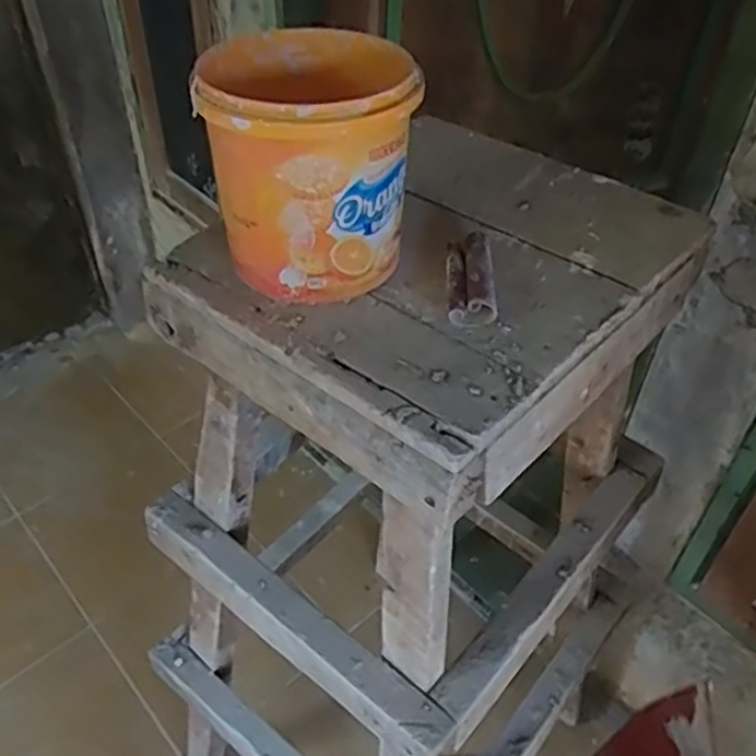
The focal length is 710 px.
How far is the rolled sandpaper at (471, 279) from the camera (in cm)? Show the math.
Opposite edges: (471, 232), (481, 326)
Physical span ~ 7.8 cm
Apparent span = sqrt((481 - 471)**2 + (326 - 232)**2) = 95 px
Depth = focal length * physical span / apparent span = 710 * 7.8 / 95 = 58.3 cm
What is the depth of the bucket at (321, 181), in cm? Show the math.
Opposite edges: (307, 27), (307, 302)
Physical span ~ 22.1 cm
Apparent span = 302 - 27 = 275 px
Depth = focal length * physical span / apparent span = 710 * 22.1 / 275 = 57.1 cm
